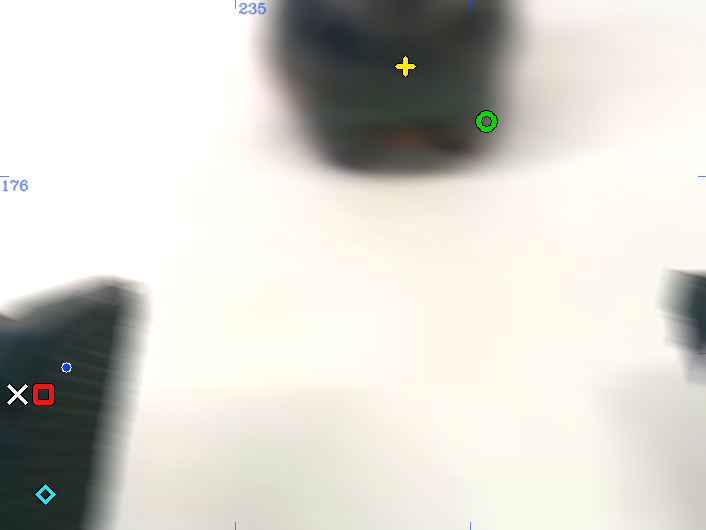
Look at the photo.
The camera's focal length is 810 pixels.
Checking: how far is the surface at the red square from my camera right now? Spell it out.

seven centimetres

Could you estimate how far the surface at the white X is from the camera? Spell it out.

seven centimetres

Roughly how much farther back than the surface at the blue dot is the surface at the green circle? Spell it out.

nine centimetres

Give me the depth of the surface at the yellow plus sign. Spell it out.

fourteen centimetres

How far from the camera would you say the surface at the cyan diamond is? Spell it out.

seven centimetres

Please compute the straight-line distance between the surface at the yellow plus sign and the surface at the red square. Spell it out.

nine centimetres

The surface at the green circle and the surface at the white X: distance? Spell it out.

twelve centimetres

